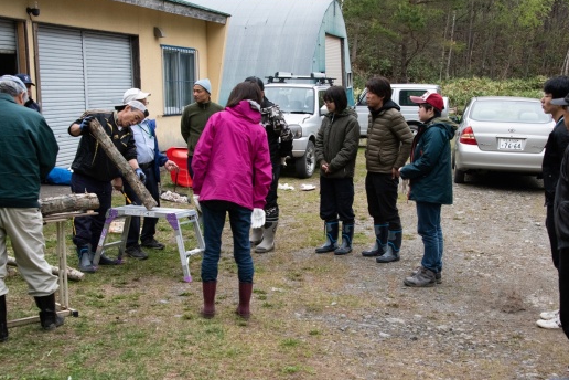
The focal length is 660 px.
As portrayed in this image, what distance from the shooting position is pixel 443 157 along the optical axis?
19.7ft

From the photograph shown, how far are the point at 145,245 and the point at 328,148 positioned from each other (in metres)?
2.26

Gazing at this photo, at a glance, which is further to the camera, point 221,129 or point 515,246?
point 515,246

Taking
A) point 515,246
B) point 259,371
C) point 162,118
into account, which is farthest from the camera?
point 162,118

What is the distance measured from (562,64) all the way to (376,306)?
142 ft

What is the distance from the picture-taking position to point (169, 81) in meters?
14.3

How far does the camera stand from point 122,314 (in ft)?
16.8

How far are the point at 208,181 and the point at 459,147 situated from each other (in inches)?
305

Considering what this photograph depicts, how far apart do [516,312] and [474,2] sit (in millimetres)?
41648

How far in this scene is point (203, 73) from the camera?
15521 millimetres

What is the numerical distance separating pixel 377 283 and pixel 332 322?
48.0 inches

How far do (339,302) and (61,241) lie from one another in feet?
7.66

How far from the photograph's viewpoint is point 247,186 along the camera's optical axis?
16.1 ft

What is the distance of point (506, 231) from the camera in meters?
8.71

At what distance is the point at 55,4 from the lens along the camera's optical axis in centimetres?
1047

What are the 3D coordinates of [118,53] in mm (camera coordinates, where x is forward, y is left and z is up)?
(12583, 3120, 2561)

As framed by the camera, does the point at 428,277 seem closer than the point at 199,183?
No

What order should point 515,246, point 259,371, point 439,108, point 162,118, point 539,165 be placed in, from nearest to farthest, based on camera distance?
point 259,371
point 439,108
point 515,246
point 539,165
point 162,118

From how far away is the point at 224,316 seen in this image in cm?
513

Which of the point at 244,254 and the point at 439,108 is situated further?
the point at 439,108

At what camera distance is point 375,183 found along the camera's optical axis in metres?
6.84

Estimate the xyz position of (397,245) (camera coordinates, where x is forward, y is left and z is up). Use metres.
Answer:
(6.99, -1.21, -0.60)

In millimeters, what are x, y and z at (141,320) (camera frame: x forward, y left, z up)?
(4981, 1076, -986)
